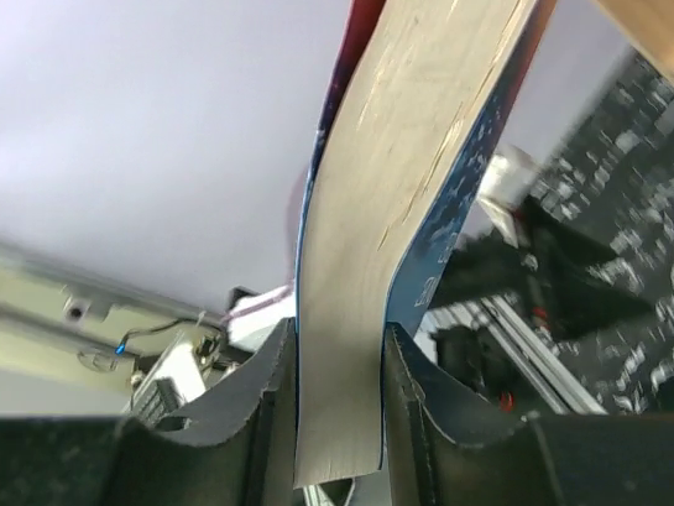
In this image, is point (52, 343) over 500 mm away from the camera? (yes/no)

yes

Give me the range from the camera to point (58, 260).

Roughly 837 mm from the viewpoint.

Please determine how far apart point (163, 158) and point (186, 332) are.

378 mm

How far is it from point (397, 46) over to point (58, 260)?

roughly 882 mm

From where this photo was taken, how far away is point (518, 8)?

Roughly 101 mm from the viewpoint.

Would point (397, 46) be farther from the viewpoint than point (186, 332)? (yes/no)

no

